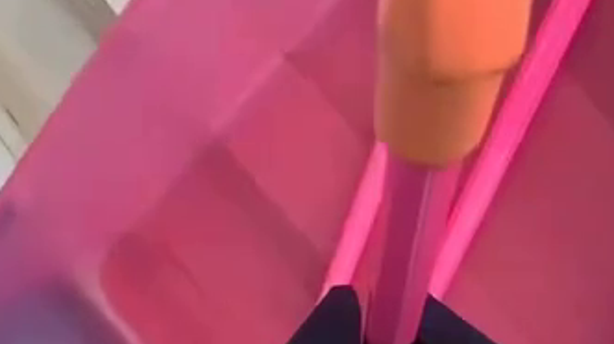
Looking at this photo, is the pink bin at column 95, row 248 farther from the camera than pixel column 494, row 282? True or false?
true
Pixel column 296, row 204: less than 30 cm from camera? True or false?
true
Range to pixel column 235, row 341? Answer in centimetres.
The depth is 20.7 cm.
